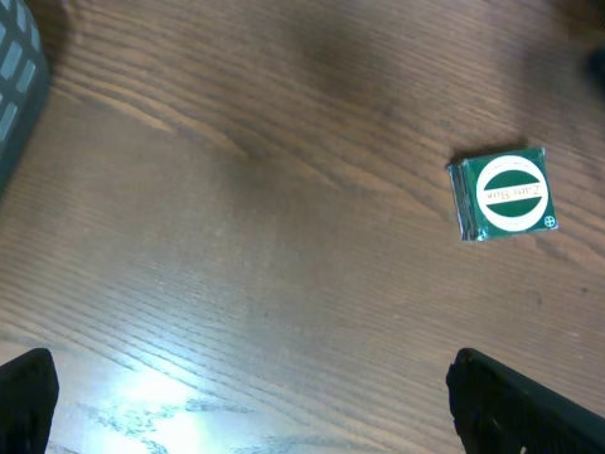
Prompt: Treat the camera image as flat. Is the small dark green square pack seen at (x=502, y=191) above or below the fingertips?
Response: The small dark green square pack seen at (x=502, y=191) appears above the fingertips in the camera image.

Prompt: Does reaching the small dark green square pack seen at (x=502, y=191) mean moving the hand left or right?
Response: Right, judging by the image.

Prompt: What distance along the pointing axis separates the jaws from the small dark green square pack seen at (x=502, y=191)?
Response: Roughly 21.3 centimetres.

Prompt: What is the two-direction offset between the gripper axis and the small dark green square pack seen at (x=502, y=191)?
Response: It's 18.9 centimetres right and 3.6 centimetres down.

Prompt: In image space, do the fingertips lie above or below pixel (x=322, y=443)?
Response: The fingertips appear above pixel (x=322, y=443) in the photo.

